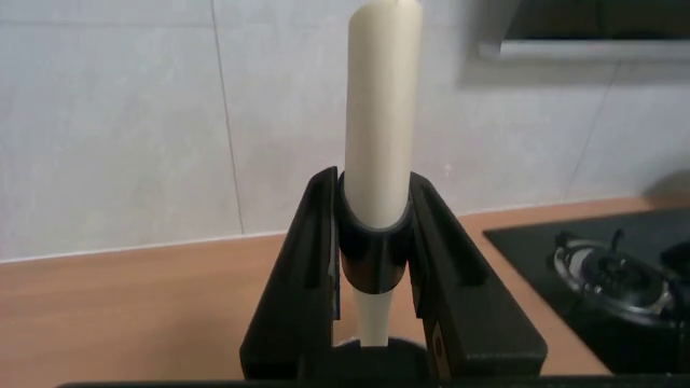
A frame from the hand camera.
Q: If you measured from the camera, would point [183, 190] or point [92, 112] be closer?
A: point [92, 112]
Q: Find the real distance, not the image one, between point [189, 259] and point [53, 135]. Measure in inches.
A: 11.5
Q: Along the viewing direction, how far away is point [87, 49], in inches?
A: 20.0
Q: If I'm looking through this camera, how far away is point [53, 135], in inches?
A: 22.0
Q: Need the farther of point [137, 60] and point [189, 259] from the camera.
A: point [189, 259]
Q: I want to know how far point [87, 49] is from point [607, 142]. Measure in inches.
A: 37.1
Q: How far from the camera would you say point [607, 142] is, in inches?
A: 27.9
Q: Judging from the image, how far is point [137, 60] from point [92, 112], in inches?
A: 4.5
